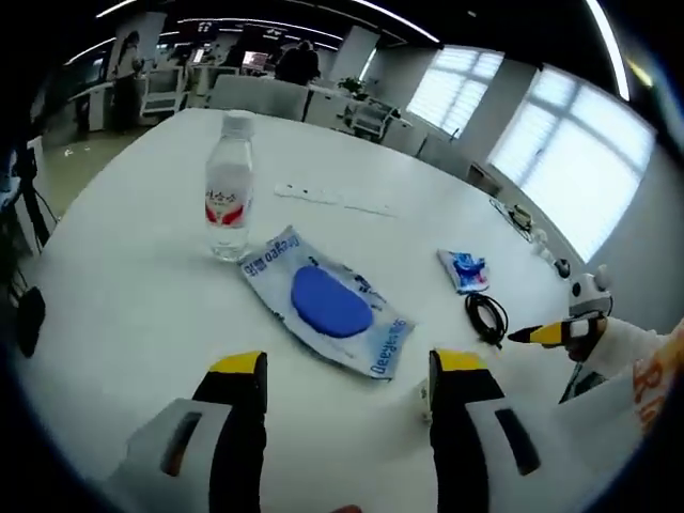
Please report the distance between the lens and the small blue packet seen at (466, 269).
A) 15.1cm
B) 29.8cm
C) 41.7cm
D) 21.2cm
C)
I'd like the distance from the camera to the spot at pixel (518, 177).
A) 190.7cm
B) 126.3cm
A)
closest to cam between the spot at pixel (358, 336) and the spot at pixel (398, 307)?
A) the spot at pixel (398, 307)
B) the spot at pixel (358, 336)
B)
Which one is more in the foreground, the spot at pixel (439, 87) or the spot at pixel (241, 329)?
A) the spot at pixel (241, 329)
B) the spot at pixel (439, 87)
A)
